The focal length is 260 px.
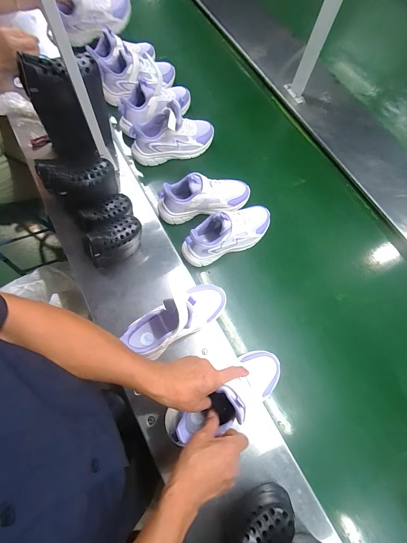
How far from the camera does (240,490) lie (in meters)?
0.484

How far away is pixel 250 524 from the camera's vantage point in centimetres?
40.0

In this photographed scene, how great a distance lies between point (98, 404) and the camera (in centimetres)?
34.4

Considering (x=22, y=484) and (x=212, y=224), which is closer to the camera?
(x=22, y=484)

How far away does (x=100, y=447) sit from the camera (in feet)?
0.989

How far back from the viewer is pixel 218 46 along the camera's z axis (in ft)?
3.090

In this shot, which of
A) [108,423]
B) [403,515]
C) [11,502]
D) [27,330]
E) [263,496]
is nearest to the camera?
[11,502]

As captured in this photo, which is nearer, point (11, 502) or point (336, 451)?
point (11, 502)

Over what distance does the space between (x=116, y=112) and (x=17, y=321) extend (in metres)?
0.831

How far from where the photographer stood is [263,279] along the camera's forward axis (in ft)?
2.177

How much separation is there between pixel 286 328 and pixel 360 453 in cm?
29.3

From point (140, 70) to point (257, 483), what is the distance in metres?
1.078

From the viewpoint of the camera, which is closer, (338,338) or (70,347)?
(70,347)

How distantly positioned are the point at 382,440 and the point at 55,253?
149.9 cm

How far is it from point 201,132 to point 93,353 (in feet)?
2.179

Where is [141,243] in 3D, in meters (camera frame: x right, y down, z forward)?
(-0.152, -0.069, 0.637)

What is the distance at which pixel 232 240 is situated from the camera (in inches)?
24.27

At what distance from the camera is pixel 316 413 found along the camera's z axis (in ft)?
1.887

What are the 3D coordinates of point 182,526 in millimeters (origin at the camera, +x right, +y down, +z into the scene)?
(-26, 313, 318)

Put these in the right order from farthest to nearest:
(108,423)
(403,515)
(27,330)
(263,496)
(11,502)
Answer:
(403,515) > (263,496) > (108,423) > (27,330) > (11,502)

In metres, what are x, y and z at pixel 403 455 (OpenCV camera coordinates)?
(0.418, 0.384, 0.540)

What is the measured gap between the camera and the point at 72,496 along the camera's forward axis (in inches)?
9.54

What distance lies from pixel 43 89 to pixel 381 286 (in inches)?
35.49
